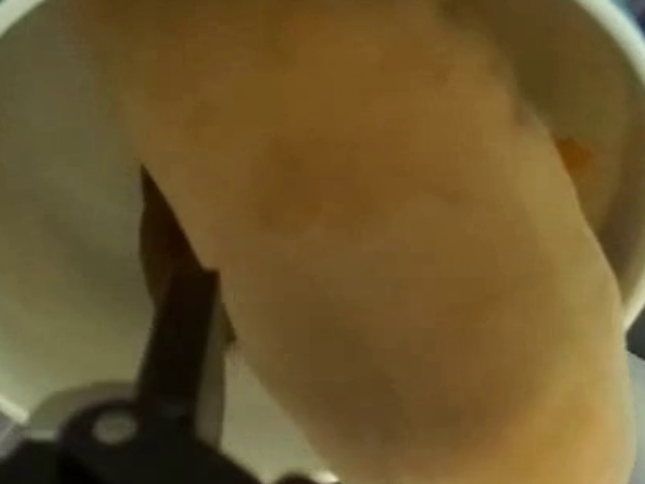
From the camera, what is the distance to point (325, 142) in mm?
179

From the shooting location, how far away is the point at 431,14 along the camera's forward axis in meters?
0.18

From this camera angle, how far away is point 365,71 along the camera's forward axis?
0.587 feet

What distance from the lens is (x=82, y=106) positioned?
8.06 inches

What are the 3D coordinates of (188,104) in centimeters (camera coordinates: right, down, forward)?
(-2.1, -2.2, 18.4)

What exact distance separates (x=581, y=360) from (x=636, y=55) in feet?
0.16

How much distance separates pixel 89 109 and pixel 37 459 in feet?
0.33

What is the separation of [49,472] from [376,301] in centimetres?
7.6

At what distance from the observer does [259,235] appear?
18.3 cm

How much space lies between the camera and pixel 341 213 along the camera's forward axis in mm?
179

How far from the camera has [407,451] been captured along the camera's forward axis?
18.6 centimetres

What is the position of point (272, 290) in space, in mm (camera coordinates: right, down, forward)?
(-8, 8, 184)

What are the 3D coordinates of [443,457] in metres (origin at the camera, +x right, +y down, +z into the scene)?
(0.019, 0.034, 0.185)

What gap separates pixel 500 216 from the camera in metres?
0.18

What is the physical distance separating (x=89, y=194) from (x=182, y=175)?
3.5 centimetres

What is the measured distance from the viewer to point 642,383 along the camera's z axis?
36.2 centimetres

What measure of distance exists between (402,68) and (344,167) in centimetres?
1.8

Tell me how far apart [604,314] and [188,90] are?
0.249ft

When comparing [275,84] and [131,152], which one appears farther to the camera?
[131,152]
